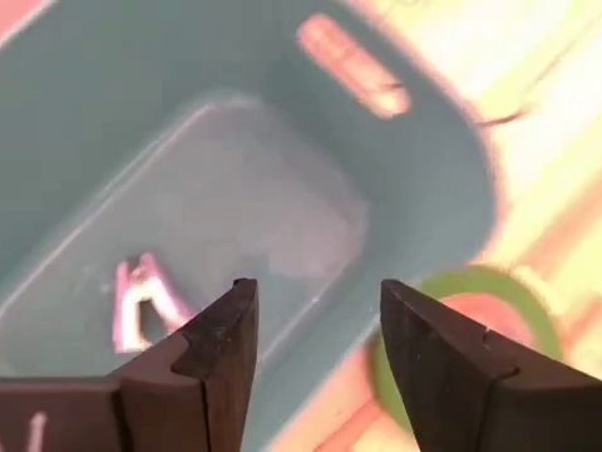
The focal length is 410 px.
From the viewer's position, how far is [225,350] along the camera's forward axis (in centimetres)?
6.8

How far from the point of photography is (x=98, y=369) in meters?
0.238

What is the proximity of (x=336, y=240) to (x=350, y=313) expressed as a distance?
0.054 m

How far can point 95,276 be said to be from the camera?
245 millimetres

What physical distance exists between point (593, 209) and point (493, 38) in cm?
14.3

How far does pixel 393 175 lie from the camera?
226 millimetres

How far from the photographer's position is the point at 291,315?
25.9 cm

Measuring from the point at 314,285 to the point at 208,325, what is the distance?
190 millimetres

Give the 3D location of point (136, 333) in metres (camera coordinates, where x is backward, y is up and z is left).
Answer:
(-0.228, -0.062, 0.095)

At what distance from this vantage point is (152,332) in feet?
0.772

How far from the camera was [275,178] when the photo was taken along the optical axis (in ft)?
0.879

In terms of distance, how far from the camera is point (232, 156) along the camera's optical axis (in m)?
0.266

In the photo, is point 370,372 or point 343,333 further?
point 370,372

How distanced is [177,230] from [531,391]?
230 millimetres

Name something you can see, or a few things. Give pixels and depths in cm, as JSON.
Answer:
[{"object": "pink staple remover", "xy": [138, 301], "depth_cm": 23.5}]

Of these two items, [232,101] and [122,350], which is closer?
[122,350]

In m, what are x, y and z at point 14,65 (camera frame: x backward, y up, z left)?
(-0.146, 0.059, 0.107)

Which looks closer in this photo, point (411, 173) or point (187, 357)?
point (187, 357)
